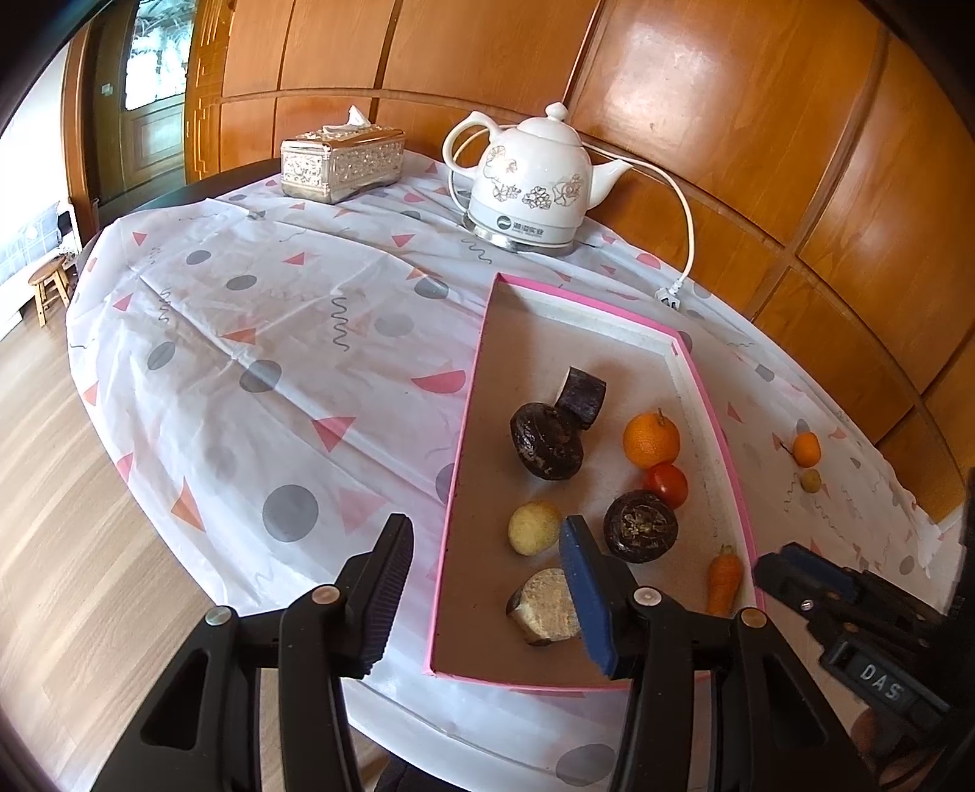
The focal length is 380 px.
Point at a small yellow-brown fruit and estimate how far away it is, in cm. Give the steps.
Pixel: (533, 526)
Opposite edges: (509, 539), (560, 514)
Apparent span = sqrt((560 - 509)^2 + (539 - 514)^2) = 57 px
True span ≈ 2.7 cm
Distance from the camera = focal length * true span / apparent span = 380 * 2.7 / 57 = 18.0 cm
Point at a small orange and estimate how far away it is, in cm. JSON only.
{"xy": [651, 438], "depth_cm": 21.3}
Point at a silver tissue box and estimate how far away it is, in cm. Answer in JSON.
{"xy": [329, 163], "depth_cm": 36.9}
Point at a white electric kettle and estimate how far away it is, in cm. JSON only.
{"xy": [536, 180], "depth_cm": 34.5}
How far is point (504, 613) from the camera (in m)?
0.157
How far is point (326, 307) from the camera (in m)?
0.269
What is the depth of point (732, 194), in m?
0.352
